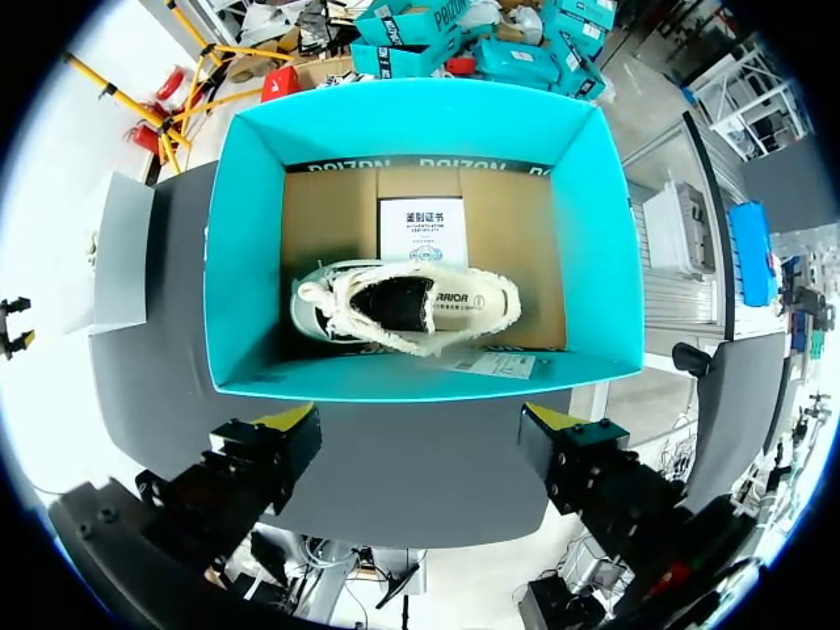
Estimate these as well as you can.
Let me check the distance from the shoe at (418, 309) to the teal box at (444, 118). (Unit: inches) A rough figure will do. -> 8 in
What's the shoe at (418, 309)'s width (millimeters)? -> 80 mm
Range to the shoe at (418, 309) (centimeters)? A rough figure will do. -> 27 cm
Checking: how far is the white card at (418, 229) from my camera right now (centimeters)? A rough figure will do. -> 35 cm
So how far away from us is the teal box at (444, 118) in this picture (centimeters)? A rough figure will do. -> 25 cm
